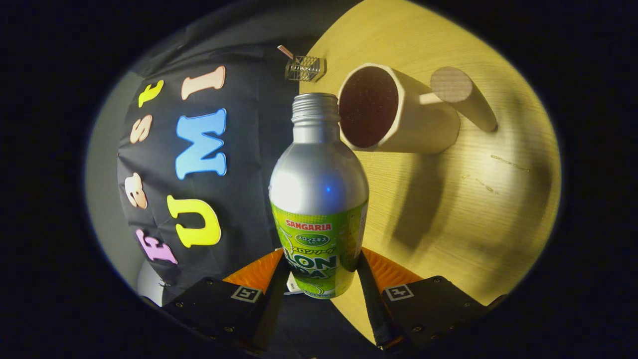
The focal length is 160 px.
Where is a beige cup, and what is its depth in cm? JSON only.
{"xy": [421, 132], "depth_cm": 10.7}
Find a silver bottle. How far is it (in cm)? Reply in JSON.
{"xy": [317, 188], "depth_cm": 8.0}
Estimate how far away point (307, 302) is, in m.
0.74
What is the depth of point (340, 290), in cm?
12.4
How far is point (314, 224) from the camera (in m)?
0.08
